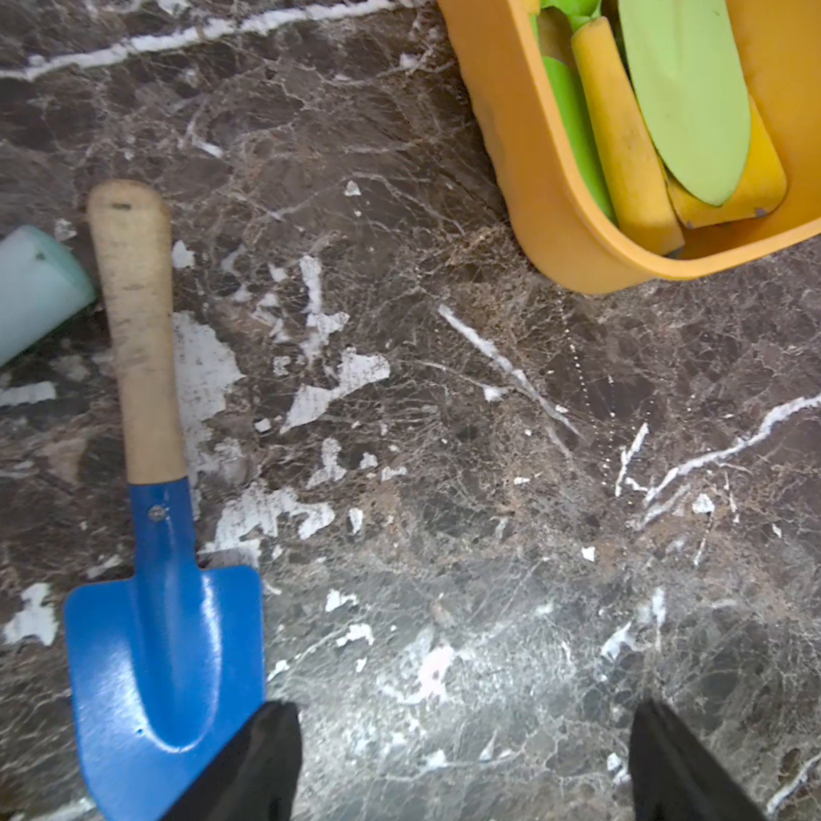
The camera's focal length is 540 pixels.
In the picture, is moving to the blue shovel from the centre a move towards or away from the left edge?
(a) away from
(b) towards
(b) towards

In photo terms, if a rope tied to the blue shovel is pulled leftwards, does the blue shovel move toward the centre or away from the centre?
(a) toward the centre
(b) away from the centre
(b) away from the centre

